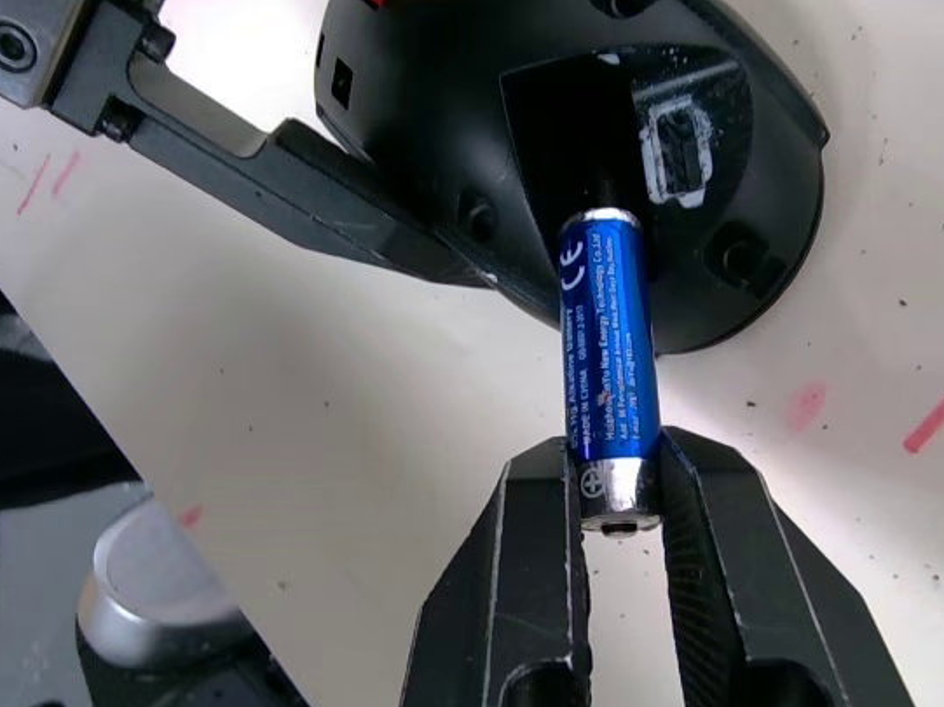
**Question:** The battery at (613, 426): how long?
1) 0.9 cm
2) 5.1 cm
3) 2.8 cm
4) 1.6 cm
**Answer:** 2

